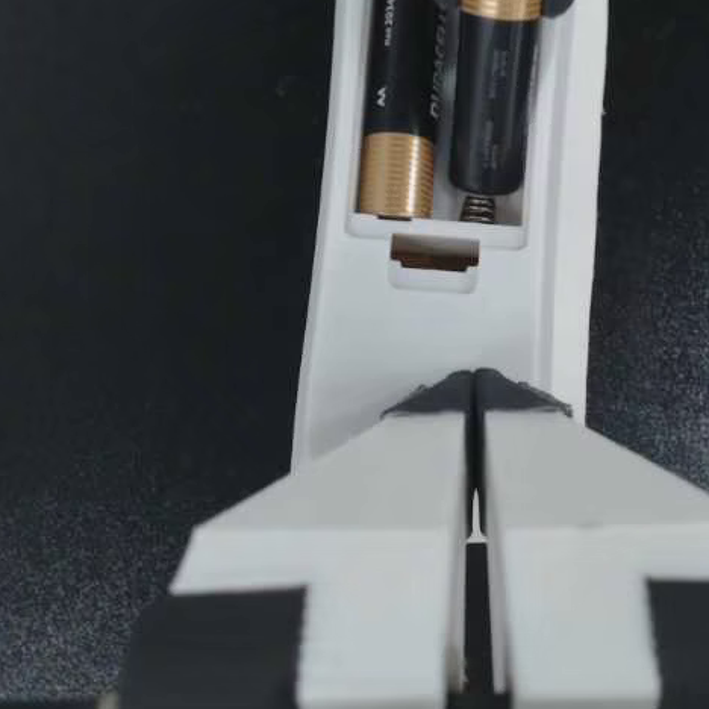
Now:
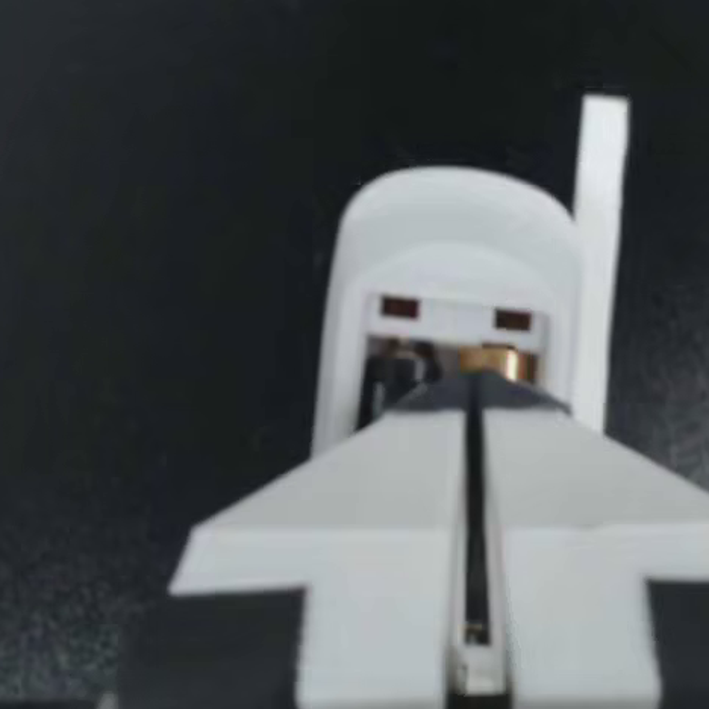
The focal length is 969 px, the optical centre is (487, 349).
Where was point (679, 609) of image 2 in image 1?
on the gripper
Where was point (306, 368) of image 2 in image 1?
[325, 21]
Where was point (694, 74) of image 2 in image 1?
out of view
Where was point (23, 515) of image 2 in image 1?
[67, 157]
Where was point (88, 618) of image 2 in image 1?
[131, 249]
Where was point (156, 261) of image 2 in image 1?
out of view
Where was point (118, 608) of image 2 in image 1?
[158, 239]
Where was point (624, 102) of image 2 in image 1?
out of view
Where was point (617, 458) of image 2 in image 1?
on the gripper
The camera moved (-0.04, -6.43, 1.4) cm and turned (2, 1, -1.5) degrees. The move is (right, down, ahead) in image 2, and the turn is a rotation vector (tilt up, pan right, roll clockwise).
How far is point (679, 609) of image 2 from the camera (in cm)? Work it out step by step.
Match in image 1: it moves with the camera, so can't triangulate
Depth by eye: about 5.9 cm
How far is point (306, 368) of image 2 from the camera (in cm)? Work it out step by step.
Match in image 1: (325, 21)
Lens distortion: small
Without the rotation = (325, 21) rotated by (-2, -1, 1.5) degrees = (318, 53)
Disparity in y = 53 - 368 = -315 px
Pixels from centre = 53 - 349 = -296 px
Depth = (focal length * move down - pixels from centre * move ahead) / disparity = (969 * (-6.43) - (-296) * 1.4) / (-315) = (-6230.67 - (-414.4)) / (-315) = -5816.27 / (-315) = 18.5 cm
